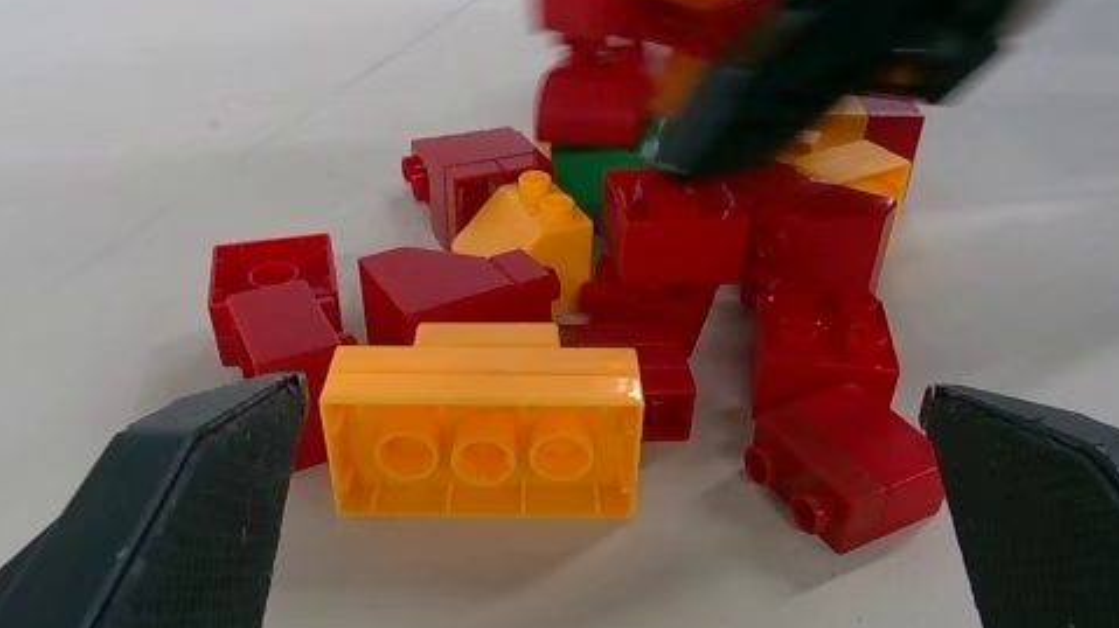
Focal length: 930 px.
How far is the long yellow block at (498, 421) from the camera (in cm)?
15.7
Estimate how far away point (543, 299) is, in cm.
19.5
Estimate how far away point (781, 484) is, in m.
0.18
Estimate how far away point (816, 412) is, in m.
0.18
